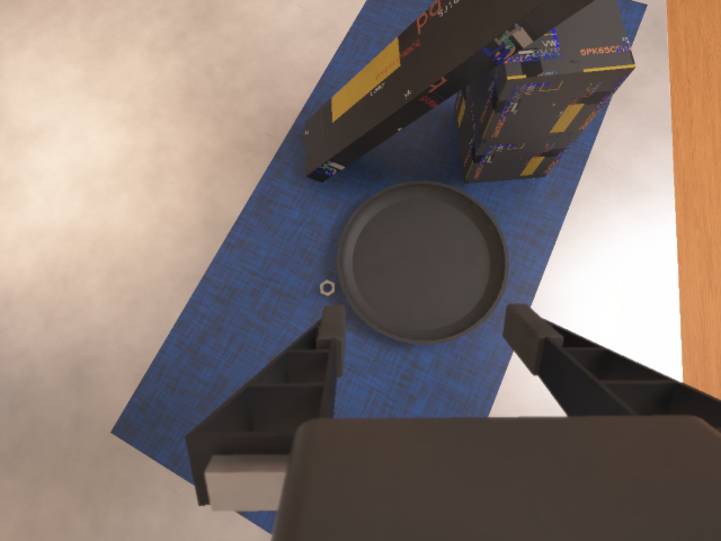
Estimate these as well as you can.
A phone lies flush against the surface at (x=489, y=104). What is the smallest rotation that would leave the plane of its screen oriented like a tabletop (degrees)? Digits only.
90
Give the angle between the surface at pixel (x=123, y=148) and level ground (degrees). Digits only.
0
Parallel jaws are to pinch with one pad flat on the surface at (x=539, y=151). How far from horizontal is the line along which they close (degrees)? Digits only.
0
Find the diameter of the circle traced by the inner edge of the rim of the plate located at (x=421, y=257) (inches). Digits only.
5.5
